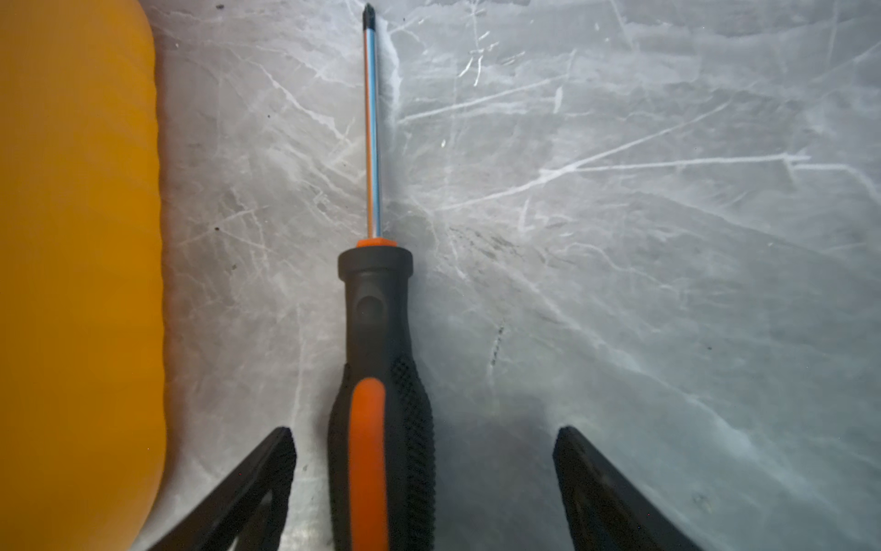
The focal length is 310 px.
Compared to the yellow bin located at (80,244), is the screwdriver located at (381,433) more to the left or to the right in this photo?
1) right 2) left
1) right
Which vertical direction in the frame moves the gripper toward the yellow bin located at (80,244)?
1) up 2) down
1) up
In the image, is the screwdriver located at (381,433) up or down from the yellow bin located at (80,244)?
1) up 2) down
2) down
